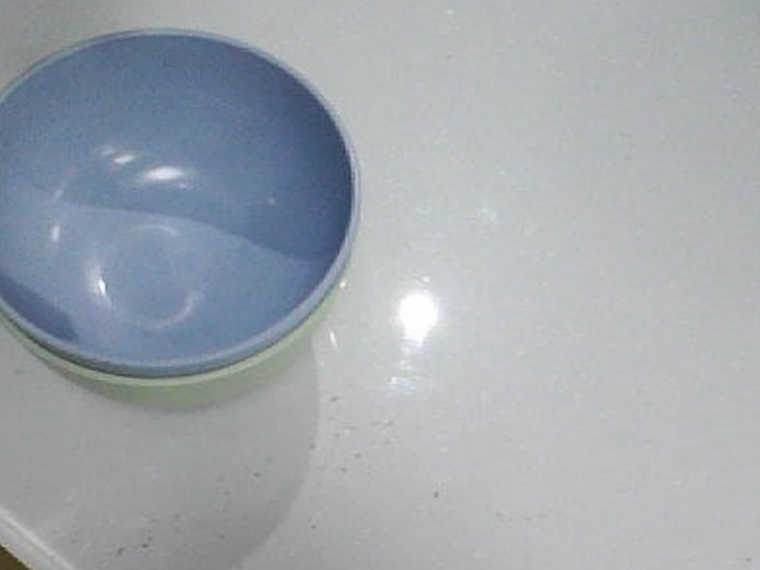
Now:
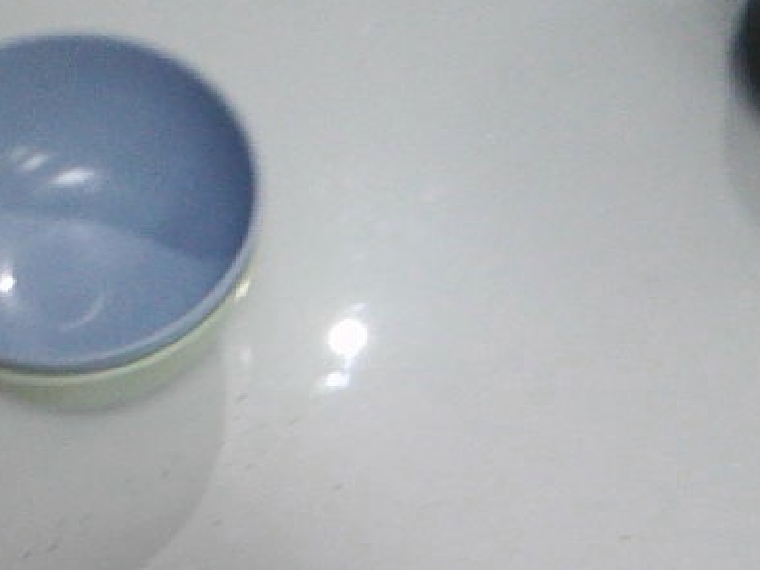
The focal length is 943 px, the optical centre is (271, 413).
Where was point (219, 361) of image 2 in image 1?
[308, 361]
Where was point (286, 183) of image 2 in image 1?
[378, 174]
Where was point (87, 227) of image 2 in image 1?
[178, 224]
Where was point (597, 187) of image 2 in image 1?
[705, 177]
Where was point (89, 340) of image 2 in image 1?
[180, 340]
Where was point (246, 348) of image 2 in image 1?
[335, 347]
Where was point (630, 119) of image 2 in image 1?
[742, 104]
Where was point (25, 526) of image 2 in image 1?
[118, 526]
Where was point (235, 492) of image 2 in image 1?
[323, 496]
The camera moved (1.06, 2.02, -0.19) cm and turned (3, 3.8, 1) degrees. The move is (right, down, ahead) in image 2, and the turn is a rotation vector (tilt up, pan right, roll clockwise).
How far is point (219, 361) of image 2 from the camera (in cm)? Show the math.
Match in image 1: (308, 361)
Lens distortion: small
Without the rotation = (308, 361) rotated by (-3, -3.8, -1) degrees = (245, 410)
Parallax in y = 410 - 361 = 49 px
Pixels from centre = 410 - 413 = -3 px
Depth = (focal length × move down - pixels from centre × move ahead) / parallax = (943 × 2.02 - (-3) × (-0.19)) / 49 = (1904.86 - 0.57) / 49 = 1904.29 / 49 = 38.9 cm
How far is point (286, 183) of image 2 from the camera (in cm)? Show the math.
Match in image 1: (378, 174)
Lens distortion: small
Without the rotation = (378, 174) rotated by (-3, -3.8, -1) degrees = (310, 226)
Parallax in y = 226 - 183 = 43 px
Pixels from centre = 226 - 413 = -187 px
Depth = (focal length × move down - pixels from centre × move ahead) / parallax = (943 × 2.02 - (-187) × (-0.19)) / 43 = (1904.86 - 35.53) / 43 = 1869.33 / 43 = 43.5 cm
